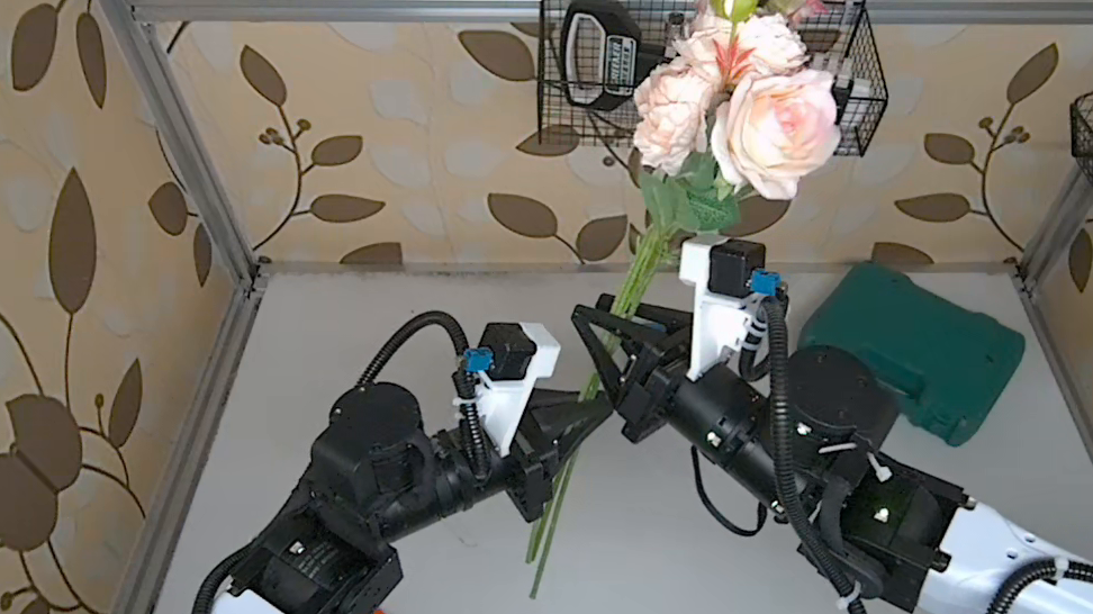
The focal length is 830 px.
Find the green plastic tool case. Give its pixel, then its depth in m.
(974, 360), 1.051 m
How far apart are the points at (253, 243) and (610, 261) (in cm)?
53.5
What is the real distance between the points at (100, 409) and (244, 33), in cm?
46.9
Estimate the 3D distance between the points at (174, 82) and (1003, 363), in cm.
110.9
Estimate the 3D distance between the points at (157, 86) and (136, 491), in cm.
49.4
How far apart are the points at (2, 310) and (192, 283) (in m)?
0.39
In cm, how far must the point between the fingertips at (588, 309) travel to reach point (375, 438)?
19.3
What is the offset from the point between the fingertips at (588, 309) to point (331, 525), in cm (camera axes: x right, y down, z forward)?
-17.5, 15.0, -5.6
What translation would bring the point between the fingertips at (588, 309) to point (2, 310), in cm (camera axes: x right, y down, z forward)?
-54.6, -0.7, 15.4
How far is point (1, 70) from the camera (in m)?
0.78
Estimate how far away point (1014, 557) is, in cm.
47.9
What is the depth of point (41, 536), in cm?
83.4
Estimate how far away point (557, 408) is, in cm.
62.1
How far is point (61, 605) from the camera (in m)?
0.86
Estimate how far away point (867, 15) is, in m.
0.91
